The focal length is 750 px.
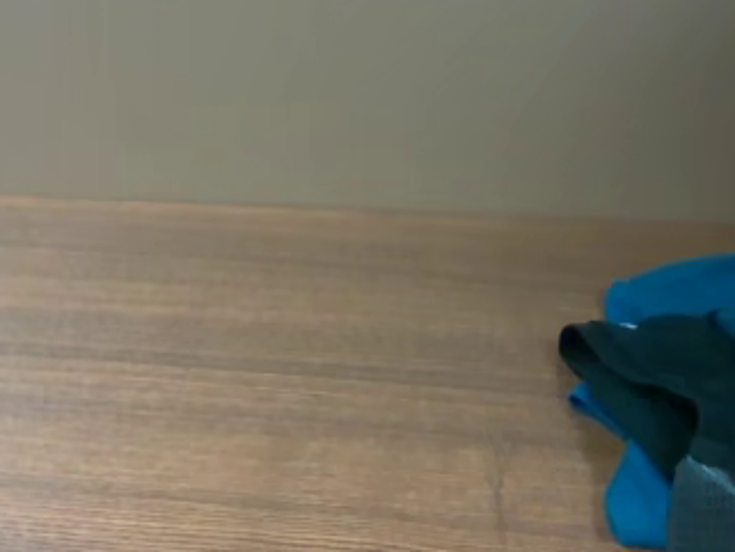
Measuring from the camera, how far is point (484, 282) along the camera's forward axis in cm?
52.7

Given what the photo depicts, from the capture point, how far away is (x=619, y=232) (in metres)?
0.610

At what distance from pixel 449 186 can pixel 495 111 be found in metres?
0.073

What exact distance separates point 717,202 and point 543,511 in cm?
39.2

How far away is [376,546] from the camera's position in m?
0.325

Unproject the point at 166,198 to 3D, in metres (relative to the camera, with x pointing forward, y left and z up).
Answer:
(0.629, 0.174, 0.067)

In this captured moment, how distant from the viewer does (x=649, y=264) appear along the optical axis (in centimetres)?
56.3

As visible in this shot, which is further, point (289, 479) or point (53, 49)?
point (53, 49)

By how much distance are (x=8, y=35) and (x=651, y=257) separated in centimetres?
52.8

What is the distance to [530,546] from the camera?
1.084 ft

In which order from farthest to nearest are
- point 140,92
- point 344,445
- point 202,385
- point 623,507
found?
1. point 140,92
2. point 202,385
3. point 344,445
4. point 623,507

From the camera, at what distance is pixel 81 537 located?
320 millimetres

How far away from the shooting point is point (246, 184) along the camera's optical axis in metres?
0.623

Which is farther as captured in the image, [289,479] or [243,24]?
[243,24]

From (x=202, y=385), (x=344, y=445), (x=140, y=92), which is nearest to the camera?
(x=344, y=445)

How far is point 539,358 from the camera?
45.2 cm

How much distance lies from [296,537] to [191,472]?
6.4 centimetres

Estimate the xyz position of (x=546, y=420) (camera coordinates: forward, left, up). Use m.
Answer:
(0.404, -0.094, -0.075)

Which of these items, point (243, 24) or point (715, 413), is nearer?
point (715, 413)

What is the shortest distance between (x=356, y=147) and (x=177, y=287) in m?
0.194

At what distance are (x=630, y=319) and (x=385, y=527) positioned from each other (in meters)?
0.236

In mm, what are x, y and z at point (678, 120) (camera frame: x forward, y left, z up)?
(594, -247, 124)

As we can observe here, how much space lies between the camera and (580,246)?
1.919 ft
